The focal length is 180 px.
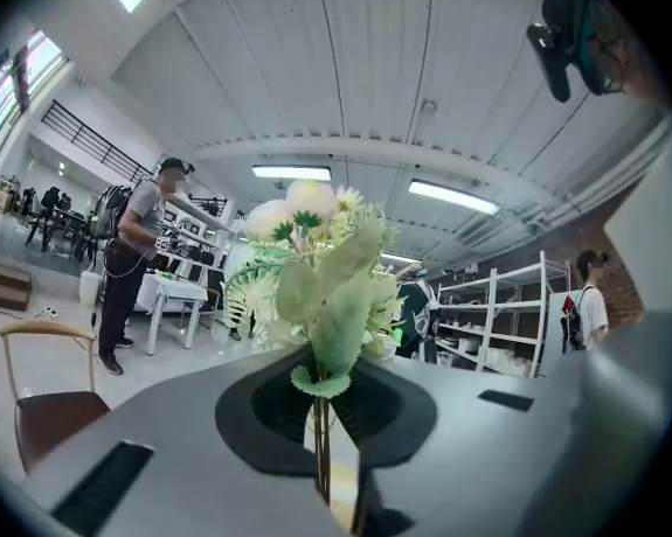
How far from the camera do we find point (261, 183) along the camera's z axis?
3.028 m

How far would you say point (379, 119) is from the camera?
4.794 ft

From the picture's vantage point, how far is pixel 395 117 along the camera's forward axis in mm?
1391

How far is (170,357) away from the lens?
1.213 metres

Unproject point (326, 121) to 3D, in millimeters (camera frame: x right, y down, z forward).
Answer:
(-72, -1629, 1598)

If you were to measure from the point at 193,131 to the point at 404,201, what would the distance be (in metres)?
3.584

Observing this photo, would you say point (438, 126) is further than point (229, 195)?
No

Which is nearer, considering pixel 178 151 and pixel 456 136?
pixel 456 136

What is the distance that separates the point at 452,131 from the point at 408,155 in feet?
1.790

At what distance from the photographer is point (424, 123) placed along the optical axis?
1361mm

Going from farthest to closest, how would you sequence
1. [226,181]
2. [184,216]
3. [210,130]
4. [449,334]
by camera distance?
1. [449,334]
2. [226,181]
3. [184,216]
4. [210,130]

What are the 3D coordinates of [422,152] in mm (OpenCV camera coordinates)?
(997, -1287, 1664)

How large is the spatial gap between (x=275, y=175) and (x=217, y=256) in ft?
7.142

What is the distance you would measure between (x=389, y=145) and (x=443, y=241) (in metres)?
2.877

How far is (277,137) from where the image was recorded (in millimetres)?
1878

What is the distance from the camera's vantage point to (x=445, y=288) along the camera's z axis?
3.954 m

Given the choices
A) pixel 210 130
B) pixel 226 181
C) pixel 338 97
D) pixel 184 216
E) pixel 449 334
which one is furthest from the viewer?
pixel 449 334

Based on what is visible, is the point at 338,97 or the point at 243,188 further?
the point at 243,188

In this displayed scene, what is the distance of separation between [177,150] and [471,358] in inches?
235.46

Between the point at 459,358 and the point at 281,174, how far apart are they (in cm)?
434.2

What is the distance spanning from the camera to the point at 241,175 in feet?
9.234

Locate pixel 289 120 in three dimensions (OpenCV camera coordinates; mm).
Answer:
(-512, -1729, 1622)

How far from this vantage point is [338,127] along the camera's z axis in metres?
1.659
